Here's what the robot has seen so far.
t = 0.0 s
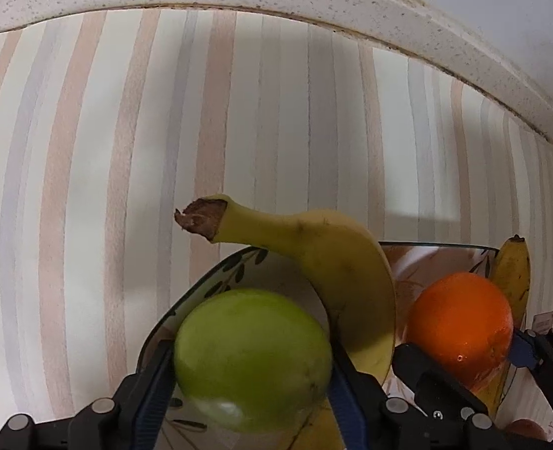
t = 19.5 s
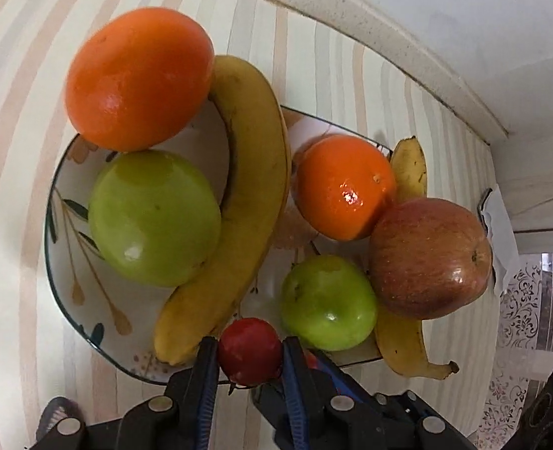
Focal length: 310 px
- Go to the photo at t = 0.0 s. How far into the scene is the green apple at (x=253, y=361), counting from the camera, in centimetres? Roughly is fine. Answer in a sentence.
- The camera is 8 cm from the green apple at (x=253, y=361).
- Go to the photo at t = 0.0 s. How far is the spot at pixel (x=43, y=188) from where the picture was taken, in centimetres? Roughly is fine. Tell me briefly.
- 12 cm.
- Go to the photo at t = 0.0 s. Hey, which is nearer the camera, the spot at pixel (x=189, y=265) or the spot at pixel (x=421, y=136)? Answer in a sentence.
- The spot at pixel (x=189, y=265) is closer to the camera.
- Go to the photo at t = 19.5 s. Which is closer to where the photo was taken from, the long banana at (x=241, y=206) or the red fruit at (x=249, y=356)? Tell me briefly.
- Going with the red fruit.
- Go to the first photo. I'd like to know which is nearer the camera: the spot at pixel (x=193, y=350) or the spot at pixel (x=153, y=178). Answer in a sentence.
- That's the spot at pixel (x=193, y=350).
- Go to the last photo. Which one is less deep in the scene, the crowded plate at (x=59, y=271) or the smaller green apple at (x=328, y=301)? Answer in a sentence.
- It looks like the crowded plate is nearer.
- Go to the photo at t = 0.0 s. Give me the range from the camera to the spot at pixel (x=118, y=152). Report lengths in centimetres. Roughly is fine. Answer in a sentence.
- The spot at pixel (x=118, y=152) sits about 14 cm away.
